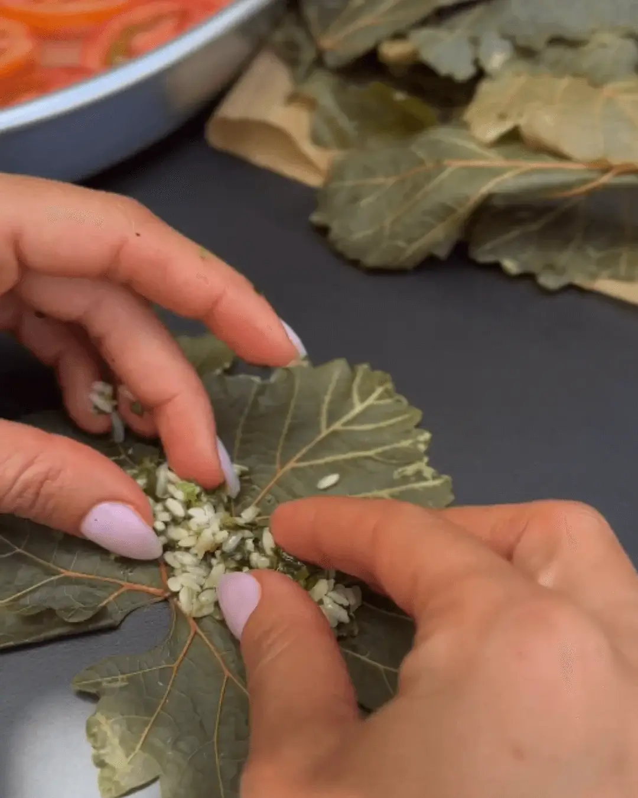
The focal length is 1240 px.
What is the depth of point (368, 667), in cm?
24.7
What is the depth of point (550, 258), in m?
0.311
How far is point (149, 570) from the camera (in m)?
0.259
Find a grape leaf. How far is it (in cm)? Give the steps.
Pixel: (324, 437)
Opposite edges: (216, 412), (448, 480)
Size in the image = √((448 − 216)² + (480 − 412)²) = 242 px
Real size ≈ 5.4 cm
Depth = focal length × real size / size in the image = 1240 × 5.4 / 242 = 27.7 cm
